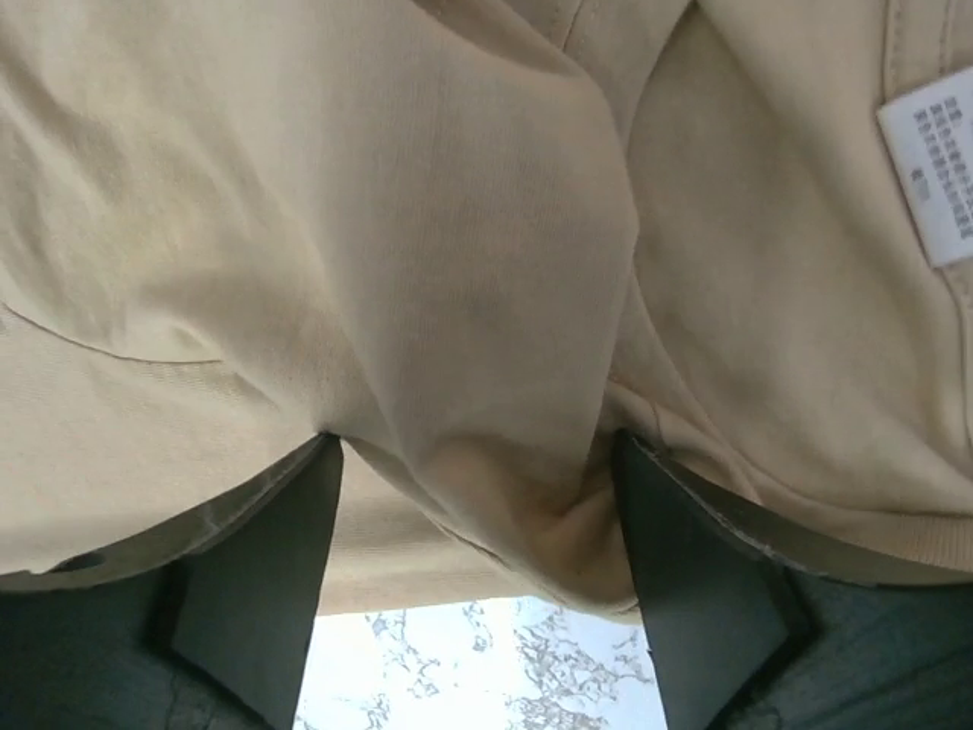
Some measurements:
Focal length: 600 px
> If you stood in front of the camera, facing it, which way, right or left, would you turn your head to look straight at the white label at pixel (928, 125)?
left
> Stitching this image onto the left end of a panorama, would the white label at pixel (928, 125) sit nearer the stitch line than the far edge?
yes
